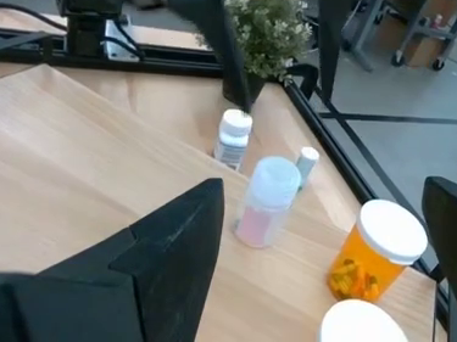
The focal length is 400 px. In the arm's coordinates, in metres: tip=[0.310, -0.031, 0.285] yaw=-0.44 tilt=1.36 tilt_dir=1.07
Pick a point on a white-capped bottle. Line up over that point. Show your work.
White-capped bottle: at (232, 141)
Where the gripper would land: below the picture
Error right in the picture: about -0.012 m
Error up in the picture: about 0.337 m
Picture right, in the arm's axes = (cos(yaw), sin(yaw)) = (cos(-0.44), sin(-0.44)) = (0.905, -0.426)
Picture up, in the arm's axes = (-sin(yaw), cos(yaw)) = (0.426, 0.905)
Move = error right * picture right + error up * picture up = -0.012 * (0.905, -0.426) + 0.337 * (0.426, 0.905) = (0.133, 0.310) m
Goal = tip + move = (0.310, -0.031) + (0.133, 0.310) = (0.443, 0.279) m
Distance to move = sqrt(0.133^2 + 0.310^2) = 0.337 m
Lined up already (within 0.02 m)? 0.337 >= 0.02, so no
